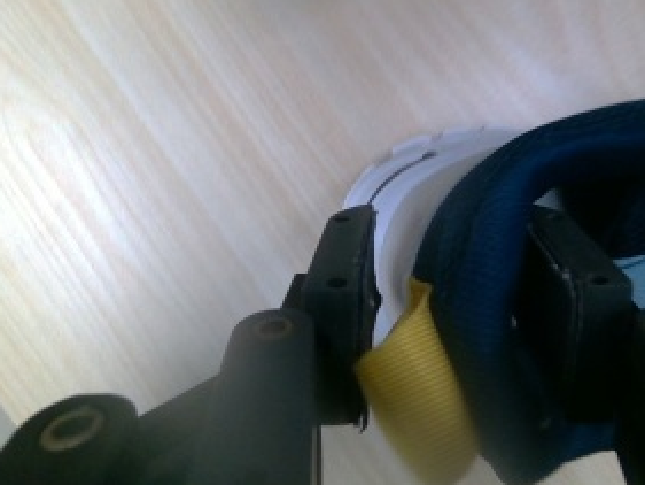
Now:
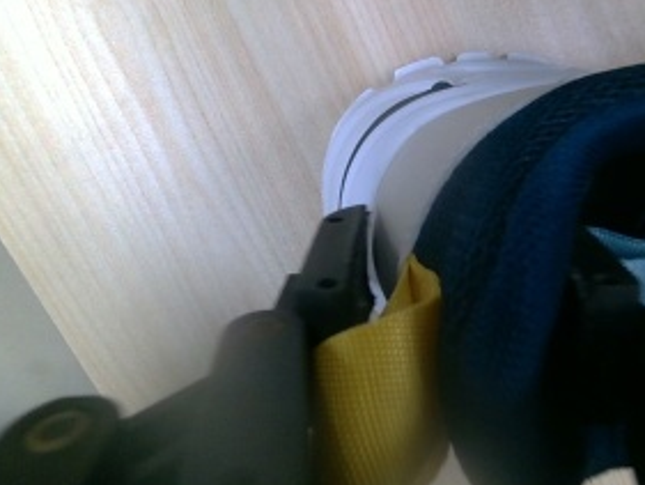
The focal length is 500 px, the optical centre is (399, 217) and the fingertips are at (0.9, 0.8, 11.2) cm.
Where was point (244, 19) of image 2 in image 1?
[150, 120]
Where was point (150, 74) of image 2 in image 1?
[77, 178]
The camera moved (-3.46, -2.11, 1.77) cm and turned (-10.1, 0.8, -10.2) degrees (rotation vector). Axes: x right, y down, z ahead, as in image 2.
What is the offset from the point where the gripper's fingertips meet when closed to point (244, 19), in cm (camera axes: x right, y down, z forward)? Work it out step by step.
In image 1: (150, 120)
Lens distortion: small
Without the rotation = (150, 120) rotated by (10.1, -0.8, 10.2) degrees = (157, -24)
Shift in x = 157 − 244 = -87 px
Pixels from centre = 157 − 399 = -242 px
Depth = (focal length × move right − pixels from centre × move ahead) ÷ shift = (500 × (-3.46) − (-242) × 1.77) ÷ (-87) = (-1730 − (-428.34)) ÷ (-87) = -1301.66 ÷ (-87) = 15.0 cm
Right of the camera = (x − centre x) × depth ÷ focal length = (244 − 399) × 15.0 ÷ 500 = -4.7 cm
Down from the camera = (y − centre y) × depth ÷ focal length = (19 − 217) × 15.0 ÷ 500 = -5.9 cm
Offset = (right, down, depth) − fingertips = (-4.7, -5.9, 15.0) − (0.9, 0.8, 11.2) = (-5.6, -6.7, 3.8) cm
If I closed now, would that point be between the fingertips? no
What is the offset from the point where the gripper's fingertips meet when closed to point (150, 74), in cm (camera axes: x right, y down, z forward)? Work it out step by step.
In image 1: (77, 178)
Lens distortion: small
Without the rotation = (77, 178) rotated by (10.1, -0.8, 10.2) degrees = (74, 26)
Shift in x = 74 − 150 = -76 px
Pixels from centre = 74 − 399 = -325 px
Depth = (focal length × move right − pixels from centre × move ahead) ÷ shift = (500 × (-3.46) − (-325) × 1.77) ÷ (-76) = (-1730 − (-575.25)) ÷ (-76) = -1154.75 ÷ (-76) = 15.2 cm
Right of the camera = (x − centre x) × depth ÷ focal length = (150 − 399) × 15.2 ÷ 500 = -7.6 cm
Down from the camera = (y − centre y) × depth ÷ focal length = (74 − 217) × 15.2 ÷ 500 = -4.3 cm
Offset = (right, down, depth) − fingertips = (-7.6, -4.3, 15.2) − (0.9, 0.8, 11.2) = (-8.5, -5.1, 4.0) cm
If I closed now, would that point be between the fingertips? no
